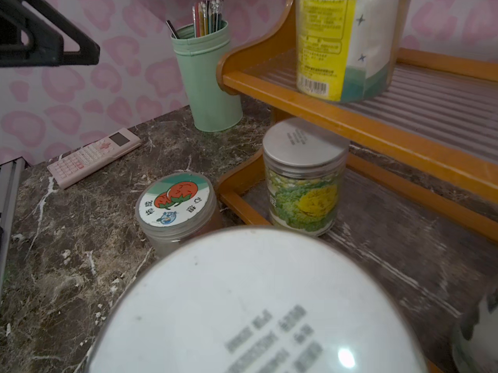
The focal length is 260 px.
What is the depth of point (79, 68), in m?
0.542
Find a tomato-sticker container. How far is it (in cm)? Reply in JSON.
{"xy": [176, 208], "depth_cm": 26.7}
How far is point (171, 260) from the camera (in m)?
0.086
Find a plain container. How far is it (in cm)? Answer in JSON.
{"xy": [215, 107], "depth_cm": 49.6}
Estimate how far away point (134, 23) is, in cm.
54.4
